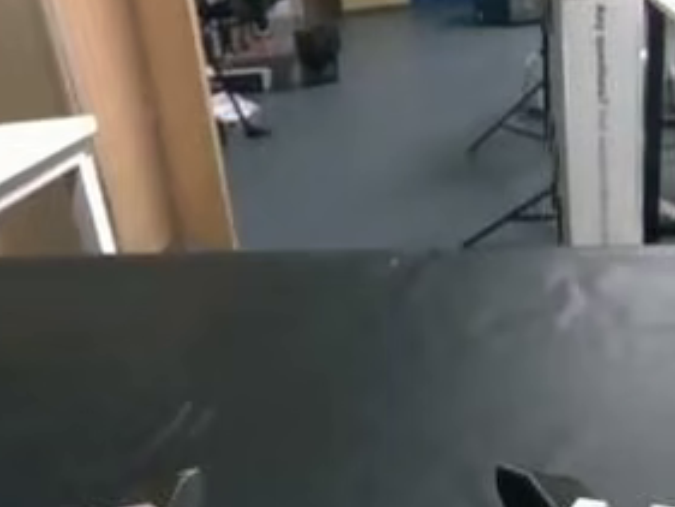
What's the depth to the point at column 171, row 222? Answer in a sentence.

Looking through the camera, the point at column 171, row 222 is about 8.6 ft away.

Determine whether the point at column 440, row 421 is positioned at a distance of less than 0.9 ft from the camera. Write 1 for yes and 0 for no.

0

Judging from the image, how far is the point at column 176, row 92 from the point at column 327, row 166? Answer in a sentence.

The distance separating the point at column 176, row 92 and the point at column 327, row 166 is roughly 4.3 ft.

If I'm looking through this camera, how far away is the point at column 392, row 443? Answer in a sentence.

Relative to the camera, the point at column 392, row 443 sits at a depth of 1.4 ft.

